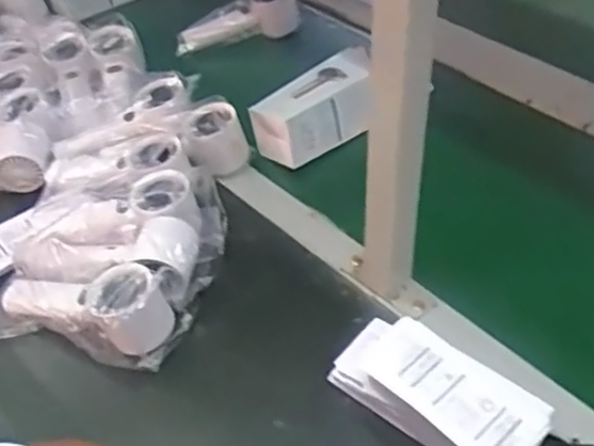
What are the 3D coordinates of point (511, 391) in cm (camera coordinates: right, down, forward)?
(14.7, 11.5, 48.7)

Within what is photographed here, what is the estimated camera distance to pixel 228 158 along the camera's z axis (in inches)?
29.55

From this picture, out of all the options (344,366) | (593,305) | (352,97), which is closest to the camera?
(344,366)

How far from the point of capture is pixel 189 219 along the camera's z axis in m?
0.653

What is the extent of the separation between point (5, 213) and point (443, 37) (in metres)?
0.570

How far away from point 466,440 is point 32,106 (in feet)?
1.894

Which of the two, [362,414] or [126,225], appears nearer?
[362,414]

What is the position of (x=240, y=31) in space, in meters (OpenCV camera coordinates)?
(-0.079, -0.267, 0.992)

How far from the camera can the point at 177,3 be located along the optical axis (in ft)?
3.779

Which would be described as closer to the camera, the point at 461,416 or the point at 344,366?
the point at 461,416

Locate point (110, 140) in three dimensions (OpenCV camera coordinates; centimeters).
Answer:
(-19.9, -8.8, 75.9)

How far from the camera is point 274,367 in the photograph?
1.966 feet

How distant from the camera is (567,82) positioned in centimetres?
84.4

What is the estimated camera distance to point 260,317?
2.072 ft

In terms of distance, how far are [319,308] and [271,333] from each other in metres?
0.047

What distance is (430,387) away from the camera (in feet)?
1.628

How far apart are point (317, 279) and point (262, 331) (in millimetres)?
68

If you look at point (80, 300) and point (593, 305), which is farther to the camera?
point (593, 305)

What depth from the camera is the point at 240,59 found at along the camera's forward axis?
0.989 metres

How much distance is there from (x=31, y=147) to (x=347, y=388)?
1.406ft

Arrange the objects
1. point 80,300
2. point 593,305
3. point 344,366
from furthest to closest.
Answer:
1. point 593,305
2. point 80,300
3. point 344,366

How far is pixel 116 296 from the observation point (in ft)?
1.902

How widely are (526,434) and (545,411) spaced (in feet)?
0.077
